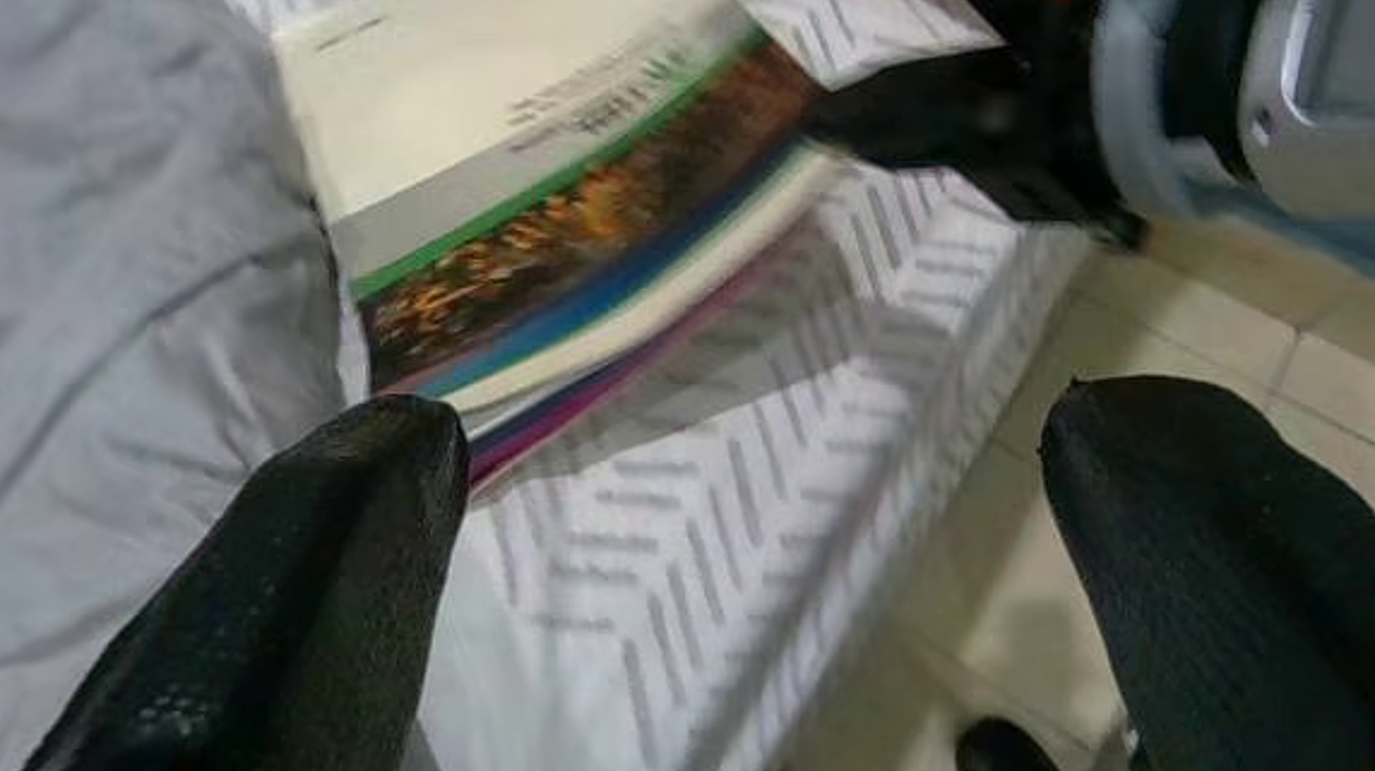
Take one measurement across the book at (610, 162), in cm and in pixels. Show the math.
Physical size ~ 21.9 cm
Endpoints: (342, 263), (815, 86)
Size in the image = sqrt((815 - 342)**2 + (263 - 86)**2) = 505 px
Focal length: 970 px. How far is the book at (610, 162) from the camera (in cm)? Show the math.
Depth = focal length * physical size / size in the image = 970 * 21.9 / 505 = 42.1 cm
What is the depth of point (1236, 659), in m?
0.068
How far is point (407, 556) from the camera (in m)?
0.084
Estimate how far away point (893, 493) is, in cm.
41.8
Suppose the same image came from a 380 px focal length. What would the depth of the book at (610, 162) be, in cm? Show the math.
Depth = focal length * physical size / size in the image = 380 * 21.9 / 505 = 16.5 cm
